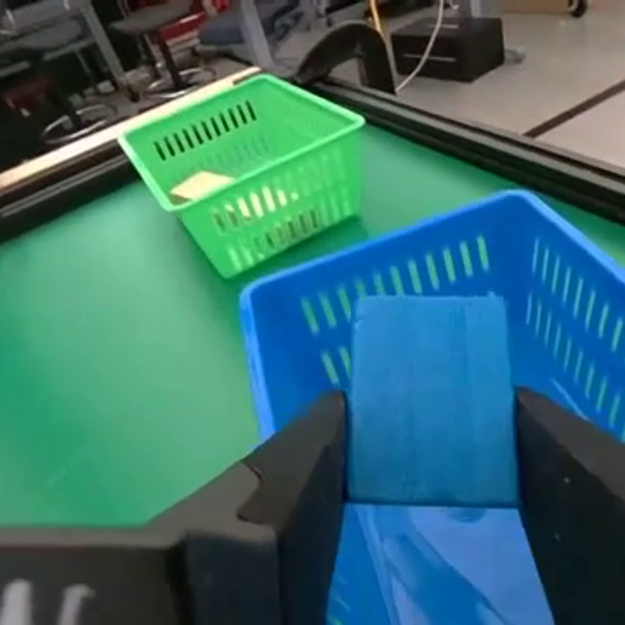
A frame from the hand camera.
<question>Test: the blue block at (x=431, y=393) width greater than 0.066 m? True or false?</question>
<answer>false</answer>
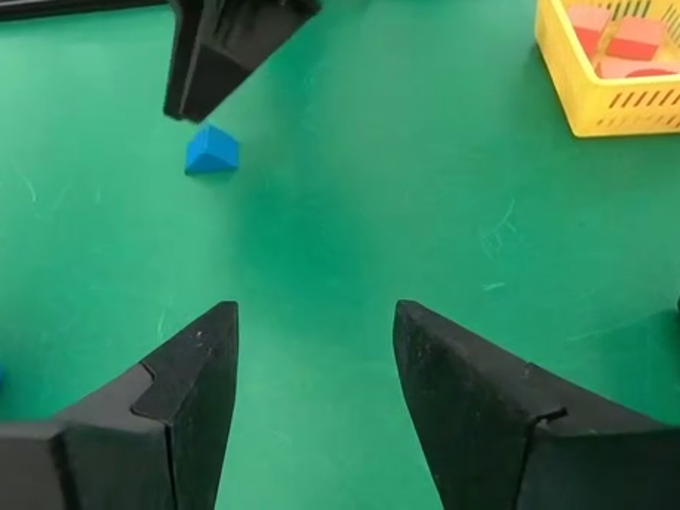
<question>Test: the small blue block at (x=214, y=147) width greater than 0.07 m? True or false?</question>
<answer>false</answer>
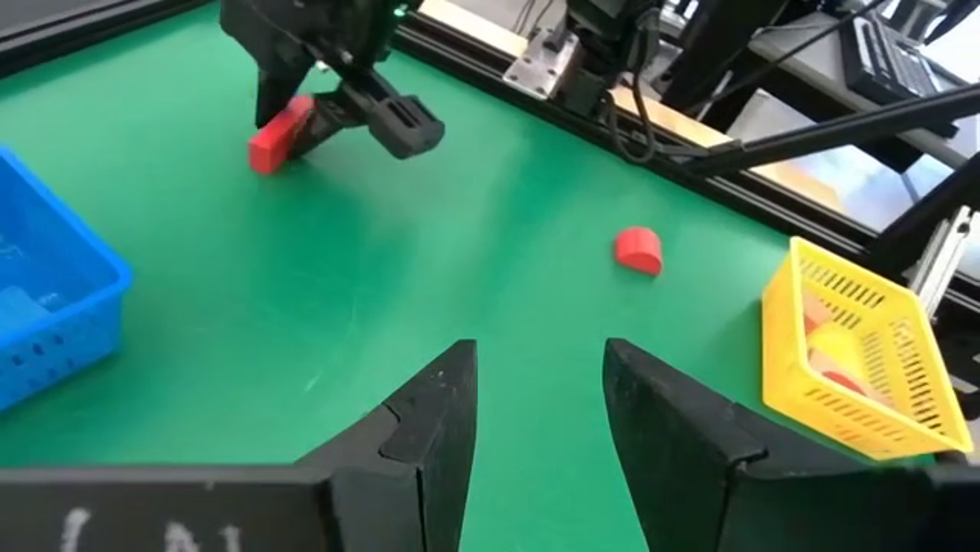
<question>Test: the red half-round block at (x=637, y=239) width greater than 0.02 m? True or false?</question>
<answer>true</answer>
